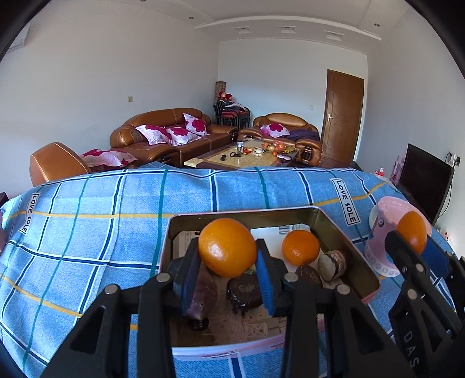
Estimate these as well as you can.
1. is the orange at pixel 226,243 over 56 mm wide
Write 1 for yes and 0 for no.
0
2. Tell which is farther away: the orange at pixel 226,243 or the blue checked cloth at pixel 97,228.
the blue checked cloth
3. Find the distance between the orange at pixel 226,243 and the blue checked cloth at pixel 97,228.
0.226 m
